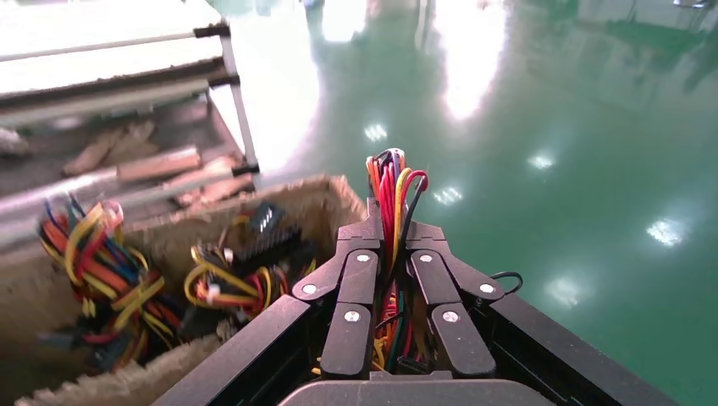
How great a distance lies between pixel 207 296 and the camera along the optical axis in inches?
7.50

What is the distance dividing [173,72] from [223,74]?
0.11 meters

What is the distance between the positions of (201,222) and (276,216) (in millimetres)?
50

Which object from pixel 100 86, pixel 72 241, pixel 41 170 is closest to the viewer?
pixel 72 241

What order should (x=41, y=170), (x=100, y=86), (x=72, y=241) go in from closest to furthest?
1. (x=72, y=241)
2. (x=100, y=86)
3. (x=41, y=170)

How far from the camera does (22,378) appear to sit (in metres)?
0.24

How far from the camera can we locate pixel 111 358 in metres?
0.22

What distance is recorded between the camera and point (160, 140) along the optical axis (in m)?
1.30

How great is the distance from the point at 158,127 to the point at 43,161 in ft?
1.19

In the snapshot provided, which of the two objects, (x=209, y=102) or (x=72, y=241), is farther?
(x=209, y=102)

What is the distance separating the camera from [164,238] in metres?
0.24

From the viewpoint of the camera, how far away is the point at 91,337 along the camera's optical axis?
0.678 feet

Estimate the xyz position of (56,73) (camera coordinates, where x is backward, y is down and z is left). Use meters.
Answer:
(-0.766, -0.280, 0.639)

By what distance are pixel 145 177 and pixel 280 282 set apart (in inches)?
43.55

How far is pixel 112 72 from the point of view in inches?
30.92

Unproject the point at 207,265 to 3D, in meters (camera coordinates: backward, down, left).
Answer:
(-0.190, 0.030, 0.080)

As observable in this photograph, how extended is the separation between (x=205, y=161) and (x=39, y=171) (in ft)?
1.66

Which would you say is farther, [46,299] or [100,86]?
[100,86]

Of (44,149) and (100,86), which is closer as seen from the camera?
(100,86)

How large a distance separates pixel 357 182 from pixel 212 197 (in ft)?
1.41

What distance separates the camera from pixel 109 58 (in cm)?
81.9

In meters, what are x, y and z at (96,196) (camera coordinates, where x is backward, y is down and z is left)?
(-1.070, -0.030, 0.773)

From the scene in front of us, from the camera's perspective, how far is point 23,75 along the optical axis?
746 mm
